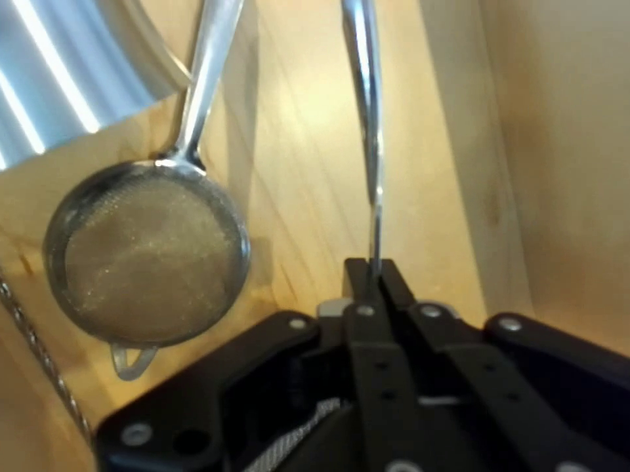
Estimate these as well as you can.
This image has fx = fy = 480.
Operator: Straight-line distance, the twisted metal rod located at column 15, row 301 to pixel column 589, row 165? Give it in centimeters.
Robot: About 23.8 centimeters, straight-line.
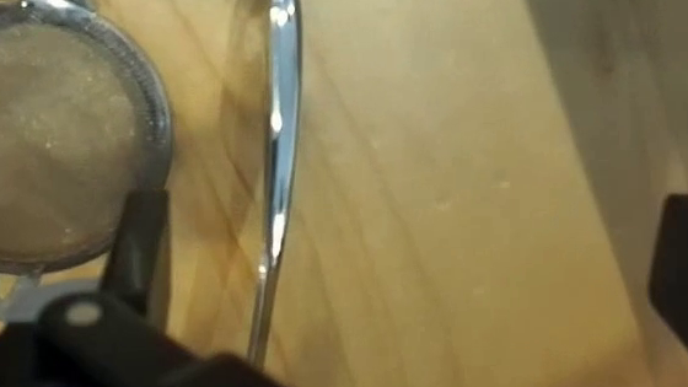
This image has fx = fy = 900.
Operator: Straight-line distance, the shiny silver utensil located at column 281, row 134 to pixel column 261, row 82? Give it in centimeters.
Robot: About 1.6 centimeters, straight-line.
